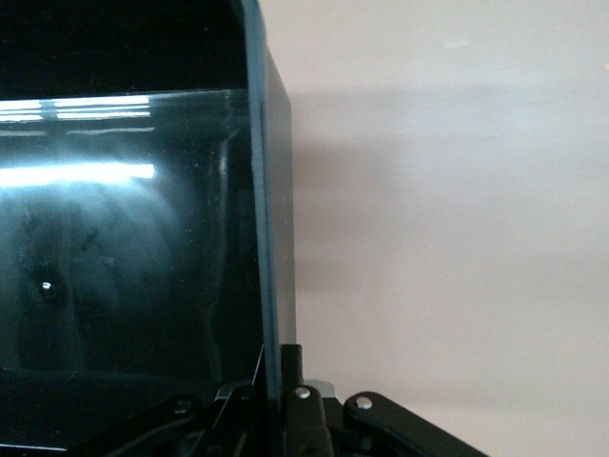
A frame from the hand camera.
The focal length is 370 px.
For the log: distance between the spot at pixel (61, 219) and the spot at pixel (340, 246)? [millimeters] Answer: 193 mm.
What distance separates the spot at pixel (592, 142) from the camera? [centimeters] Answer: 25.8 cm.
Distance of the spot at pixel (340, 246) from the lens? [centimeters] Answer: 30.0 cm.
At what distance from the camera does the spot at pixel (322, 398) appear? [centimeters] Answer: 11.6 cm.
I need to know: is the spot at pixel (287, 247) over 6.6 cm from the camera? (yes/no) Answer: Yes.
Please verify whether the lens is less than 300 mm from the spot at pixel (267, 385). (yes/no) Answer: Yes.
